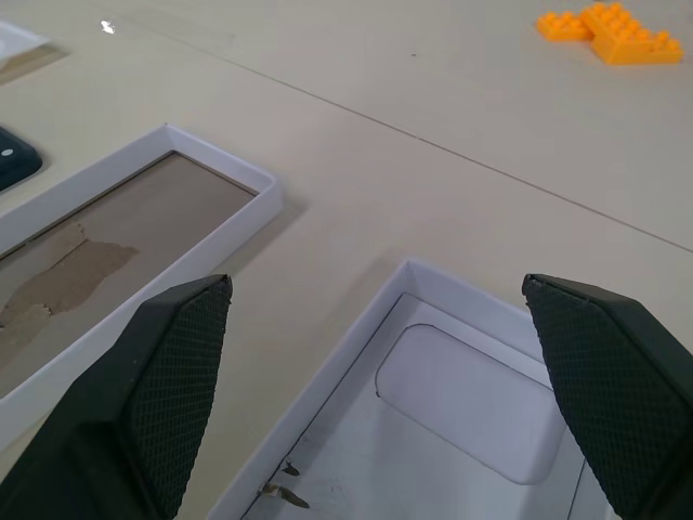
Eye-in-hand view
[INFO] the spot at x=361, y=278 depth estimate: 7 in
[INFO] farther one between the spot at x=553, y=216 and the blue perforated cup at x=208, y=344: Can't see any blue perforated cup
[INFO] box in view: Y
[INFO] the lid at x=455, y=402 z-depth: 6 in
